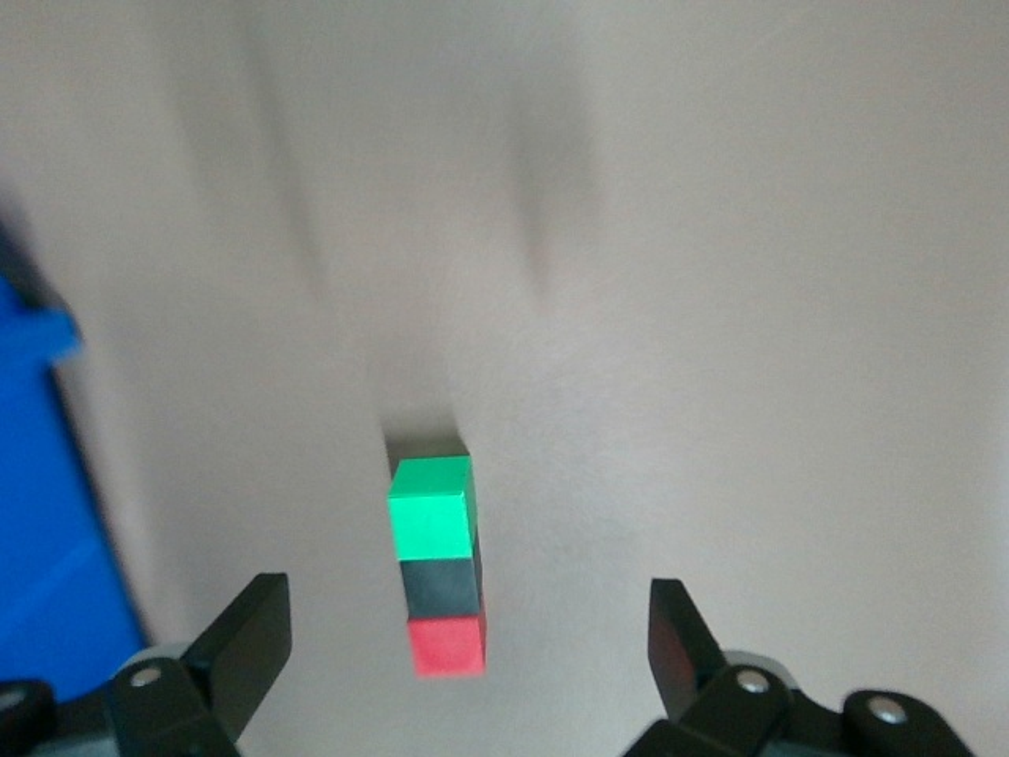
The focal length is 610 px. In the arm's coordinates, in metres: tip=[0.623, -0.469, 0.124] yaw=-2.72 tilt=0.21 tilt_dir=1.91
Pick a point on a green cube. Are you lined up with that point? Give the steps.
Green cube: pixel (431, 508)
Where the gripper would land: (491, 439)
Offset right in the picture ≈ -0.023 m
Offset up in the picture ≈ -0.012 m
Picture right, in the arm's axes = (cos(yaw), sin(yaw)) = (cos(-2.72), sin(-2.72)) = (-0.912, -0.409)
Picture up, in the arm's axes = (-sin(yaw), cos(yaw)) = (0.409, -0.912)
Move = offset right * picture right + offset up * picture up = -0.023 * (-0.912, -0.409) + (-0.012) * (0.409, -0.912) = (0.016, 0.020) m
New position = tip + move = (0.623, -0.469) + (0.016, 0.020) = (0.639, -0.449) m
Length of the move = sqrt(0.016^2 + 0.020^2) = 0.026 m
Lined up (within 0.02 m)? 0.026 >= 0.02, so no
